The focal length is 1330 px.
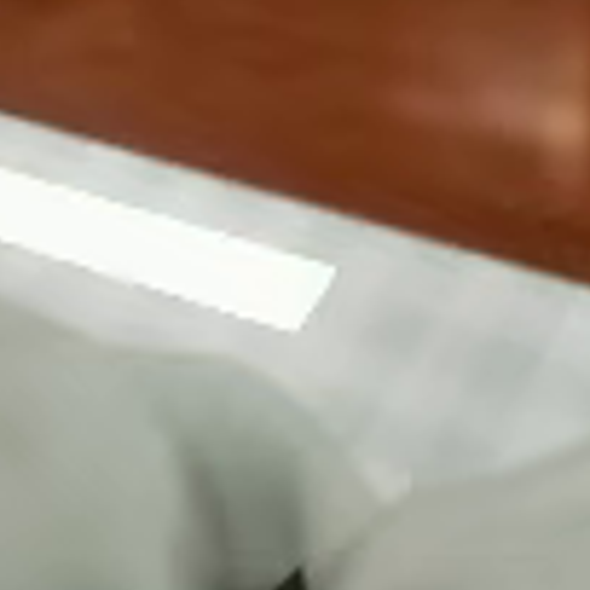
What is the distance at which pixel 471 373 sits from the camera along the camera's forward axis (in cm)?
62.6

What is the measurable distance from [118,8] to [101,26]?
0.063 ft

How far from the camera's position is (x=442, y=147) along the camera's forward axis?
29.55 inches

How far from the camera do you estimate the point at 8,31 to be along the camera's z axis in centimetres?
87.0

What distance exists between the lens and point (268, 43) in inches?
32.59

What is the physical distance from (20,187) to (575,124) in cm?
31.4

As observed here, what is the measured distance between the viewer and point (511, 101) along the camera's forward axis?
2.526ft

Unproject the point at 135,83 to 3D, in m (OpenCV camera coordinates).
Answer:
(-0.097, -0.129, 0.820)

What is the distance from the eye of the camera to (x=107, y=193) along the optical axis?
0.733m

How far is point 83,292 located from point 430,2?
30.4 centimetres

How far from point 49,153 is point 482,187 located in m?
0.247

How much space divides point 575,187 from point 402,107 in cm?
11.9

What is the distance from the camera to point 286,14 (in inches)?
33.28

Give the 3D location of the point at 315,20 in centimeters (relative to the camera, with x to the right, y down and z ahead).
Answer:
(1.3, -17.2, 83.6)

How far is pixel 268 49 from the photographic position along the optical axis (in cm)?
82.5

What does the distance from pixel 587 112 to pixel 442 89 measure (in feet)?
0.281

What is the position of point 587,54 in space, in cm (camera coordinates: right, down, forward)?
(17.3, -14.2, 78.8)

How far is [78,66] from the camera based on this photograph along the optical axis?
837 millimetres
